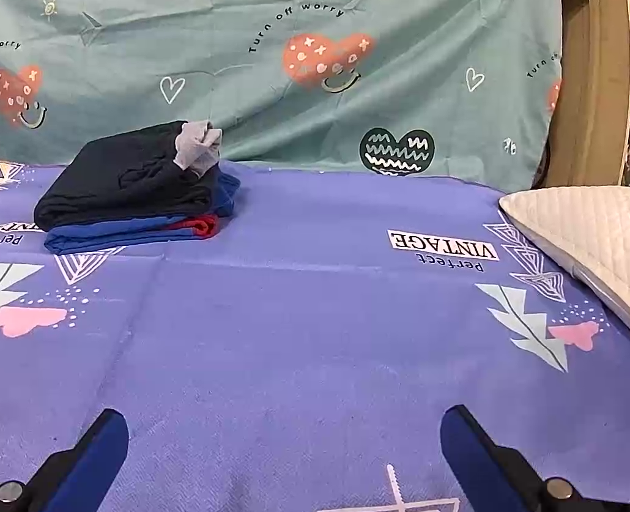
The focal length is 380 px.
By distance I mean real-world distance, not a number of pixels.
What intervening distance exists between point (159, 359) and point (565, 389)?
358mm

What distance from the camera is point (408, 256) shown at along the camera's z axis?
1.522 ft

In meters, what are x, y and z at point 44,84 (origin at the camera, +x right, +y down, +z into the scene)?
(-0.487, -0.343, 0.517)

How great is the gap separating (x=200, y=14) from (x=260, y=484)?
2.179ft

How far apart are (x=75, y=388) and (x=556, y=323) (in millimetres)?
503

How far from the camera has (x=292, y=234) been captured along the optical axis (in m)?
0.46

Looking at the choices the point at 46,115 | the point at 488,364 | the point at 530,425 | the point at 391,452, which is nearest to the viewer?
the point at 391,452

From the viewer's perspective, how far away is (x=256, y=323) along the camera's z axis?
12.57 inches

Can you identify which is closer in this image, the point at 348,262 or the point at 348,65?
the point at 348,262

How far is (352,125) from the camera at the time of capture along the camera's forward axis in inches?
25.71

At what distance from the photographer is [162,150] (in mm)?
412

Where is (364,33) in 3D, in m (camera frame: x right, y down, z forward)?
(0.091, -0.391, 0.573)

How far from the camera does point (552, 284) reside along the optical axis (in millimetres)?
468

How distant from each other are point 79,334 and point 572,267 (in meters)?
0.60

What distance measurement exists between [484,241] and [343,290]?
28.4 cm

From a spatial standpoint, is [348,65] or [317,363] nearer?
[317,363]

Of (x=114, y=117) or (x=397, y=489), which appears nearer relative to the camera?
(x=397, y=489)

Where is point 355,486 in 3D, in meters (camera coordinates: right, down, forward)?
(0.025, 0.129, 0.184)

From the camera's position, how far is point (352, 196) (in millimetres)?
560

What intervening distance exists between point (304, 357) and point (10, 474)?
233mm

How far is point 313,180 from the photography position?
0.59 metres

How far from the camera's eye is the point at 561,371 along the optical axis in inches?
12.05

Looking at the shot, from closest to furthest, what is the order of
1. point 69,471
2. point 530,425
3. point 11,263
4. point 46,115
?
1. point 69,471
2. point 530,425
3. point 11,263
4. point 46,115
